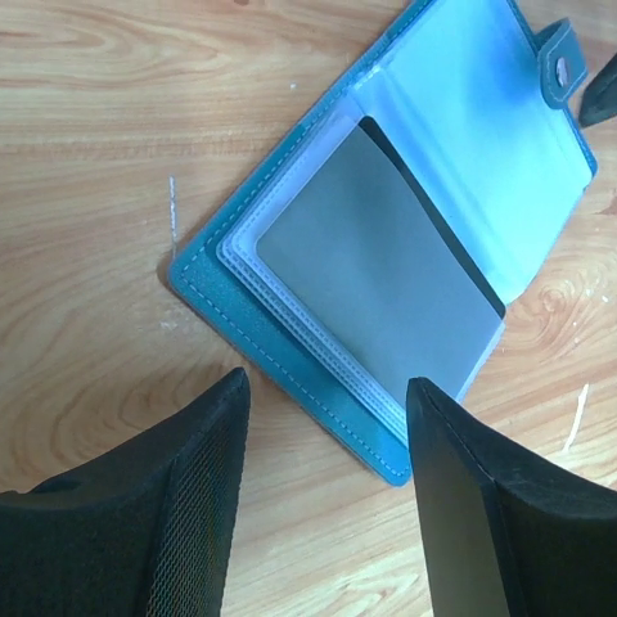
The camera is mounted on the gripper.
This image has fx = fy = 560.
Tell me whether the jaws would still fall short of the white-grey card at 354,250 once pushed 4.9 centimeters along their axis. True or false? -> false
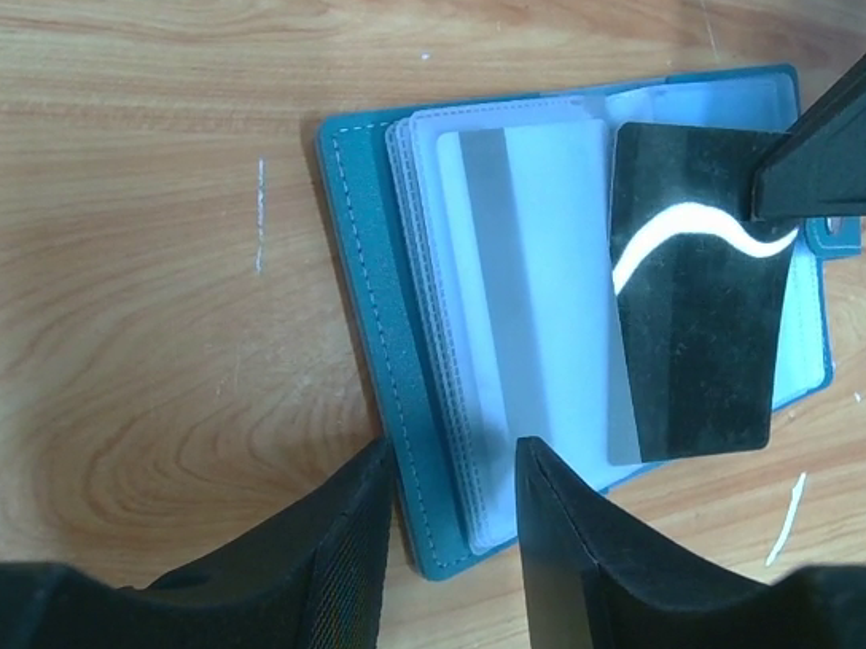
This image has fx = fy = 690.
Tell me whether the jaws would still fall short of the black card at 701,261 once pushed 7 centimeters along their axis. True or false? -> false
